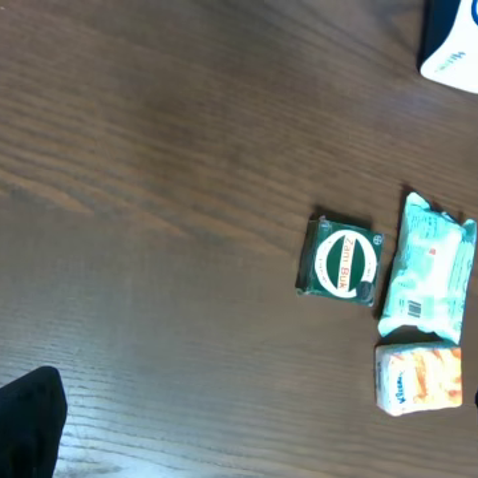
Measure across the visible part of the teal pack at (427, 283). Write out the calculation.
Actual size ≈ 10.3 cm
Opposite edges: (420, 328), (439, 212)
Size in the image = sqrt((439 - 420)^2 + (328 - 212)^2) = 118 px
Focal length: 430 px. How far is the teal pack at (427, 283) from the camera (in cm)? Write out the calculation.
Depth = focal length * actual size / size in the image = 430 * 10.3 / 118 = 37.5 cm
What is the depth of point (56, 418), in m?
0.10
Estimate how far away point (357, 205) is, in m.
0.39
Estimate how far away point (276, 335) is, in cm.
36.6
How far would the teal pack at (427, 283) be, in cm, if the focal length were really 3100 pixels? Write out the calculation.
Depth = focal length * actual size / size in the image = 3100 * 10.3 / 118 = 270.6 cm
